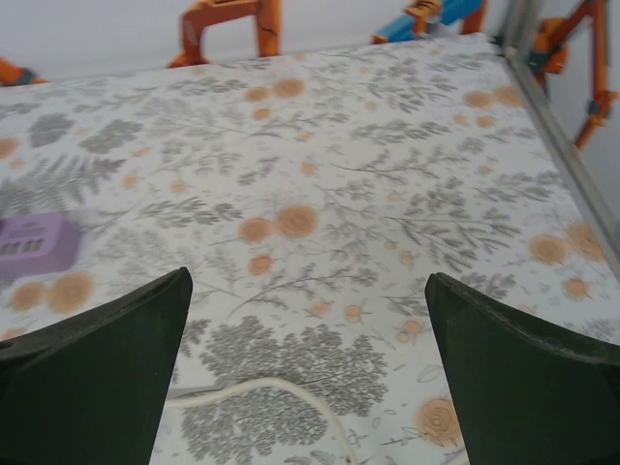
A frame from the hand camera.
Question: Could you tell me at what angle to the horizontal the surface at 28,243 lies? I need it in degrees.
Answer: 1

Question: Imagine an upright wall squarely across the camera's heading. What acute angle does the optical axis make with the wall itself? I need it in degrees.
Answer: 33

